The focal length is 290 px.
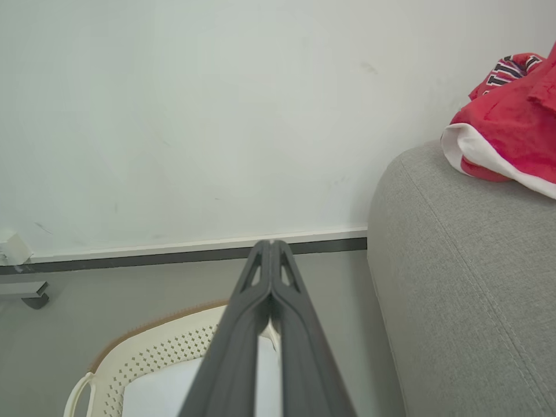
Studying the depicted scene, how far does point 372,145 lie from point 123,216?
652 mm

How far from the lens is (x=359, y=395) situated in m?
0.448

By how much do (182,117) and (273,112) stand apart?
0.190m

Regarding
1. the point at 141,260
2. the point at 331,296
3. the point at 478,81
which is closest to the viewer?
the point at 478,81

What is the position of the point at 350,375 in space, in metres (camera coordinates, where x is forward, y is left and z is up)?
(0.482, -0.130, -0.302)

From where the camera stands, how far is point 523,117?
0.272 metres

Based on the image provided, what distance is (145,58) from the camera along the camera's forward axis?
537mm

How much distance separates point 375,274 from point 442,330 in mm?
248

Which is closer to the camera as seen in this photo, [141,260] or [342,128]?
[342,128]

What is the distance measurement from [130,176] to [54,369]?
1.561ft

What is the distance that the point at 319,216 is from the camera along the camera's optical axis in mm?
709

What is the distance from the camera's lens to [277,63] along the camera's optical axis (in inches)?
20.89

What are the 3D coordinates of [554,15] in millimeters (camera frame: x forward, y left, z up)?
(456, -458, 321)

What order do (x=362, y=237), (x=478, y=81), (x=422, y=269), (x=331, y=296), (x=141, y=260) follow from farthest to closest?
1. (x=141, y=260)
2. (x=362, y=237)
3. (x=331, y=296)
4. (x=478, y=81)
5. (x=422, y=269)

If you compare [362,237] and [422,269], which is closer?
[422,269]

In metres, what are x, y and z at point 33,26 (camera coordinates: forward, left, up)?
(0.514, 0.459, 0.342)

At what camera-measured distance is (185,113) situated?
0.588 metres

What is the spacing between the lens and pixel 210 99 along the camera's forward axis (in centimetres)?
57.2

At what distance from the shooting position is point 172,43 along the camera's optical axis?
1.710ft

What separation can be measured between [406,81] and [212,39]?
36.1 centimetres

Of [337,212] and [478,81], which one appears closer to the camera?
[478,81]

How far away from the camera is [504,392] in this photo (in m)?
0.175

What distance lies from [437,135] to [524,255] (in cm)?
42.0
